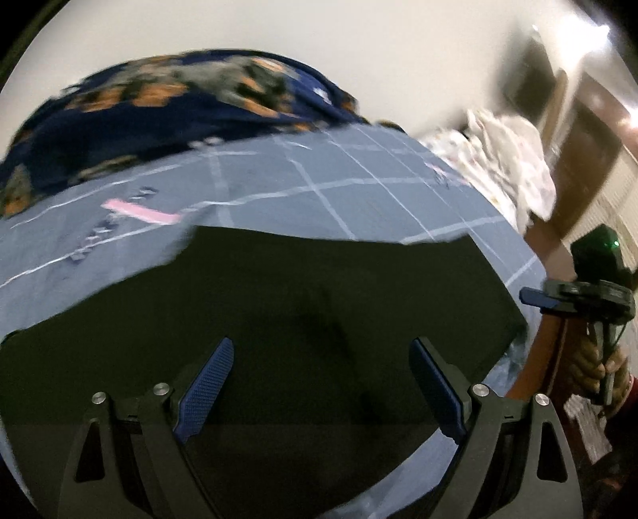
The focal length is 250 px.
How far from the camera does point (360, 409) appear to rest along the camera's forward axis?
0.141 metres

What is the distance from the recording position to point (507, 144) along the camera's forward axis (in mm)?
664

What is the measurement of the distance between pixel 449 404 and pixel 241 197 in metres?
0.272

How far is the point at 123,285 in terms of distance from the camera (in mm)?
146

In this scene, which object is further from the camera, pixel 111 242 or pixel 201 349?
pixel 111 242

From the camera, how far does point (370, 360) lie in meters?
0.166

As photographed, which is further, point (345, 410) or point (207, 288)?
point (207, 288)

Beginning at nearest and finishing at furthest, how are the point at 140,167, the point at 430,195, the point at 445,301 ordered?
1. the point at 445,301
2. the point at 140,167
3. the point at 430,195

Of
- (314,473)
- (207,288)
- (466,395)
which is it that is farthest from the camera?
(207,288)

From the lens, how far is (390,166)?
1.377ft

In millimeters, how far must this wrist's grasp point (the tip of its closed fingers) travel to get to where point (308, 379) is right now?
39

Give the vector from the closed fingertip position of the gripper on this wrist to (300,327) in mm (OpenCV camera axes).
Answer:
(-14, 5, 39)

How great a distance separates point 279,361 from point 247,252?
9.2cm

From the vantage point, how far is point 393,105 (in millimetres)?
655

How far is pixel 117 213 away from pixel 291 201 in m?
0.215

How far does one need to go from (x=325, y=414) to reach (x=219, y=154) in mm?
346

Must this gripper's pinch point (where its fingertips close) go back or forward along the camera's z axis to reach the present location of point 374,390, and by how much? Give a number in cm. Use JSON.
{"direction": "forward", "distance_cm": 2.1}

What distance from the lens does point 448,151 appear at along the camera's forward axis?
74.5cm

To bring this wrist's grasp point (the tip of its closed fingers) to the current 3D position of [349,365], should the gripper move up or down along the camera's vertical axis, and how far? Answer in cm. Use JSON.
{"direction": "down", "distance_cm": 3.1}

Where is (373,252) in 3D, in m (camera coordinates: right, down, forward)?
(0.052, -0.017, 0.234)

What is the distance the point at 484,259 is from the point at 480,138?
2.786ft

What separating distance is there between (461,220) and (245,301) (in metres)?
0.372

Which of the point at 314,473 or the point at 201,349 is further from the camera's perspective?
the point at 201,349

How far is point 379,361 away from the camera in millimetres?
166

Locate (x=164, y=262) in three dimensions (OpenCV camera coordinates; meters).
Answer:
(-0.126, -0.006, 0.171)

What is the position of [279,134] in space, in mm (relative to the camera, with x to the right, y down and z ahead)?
(-72, -240, 386)

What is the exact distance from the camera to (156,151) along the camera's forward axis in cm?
27.2
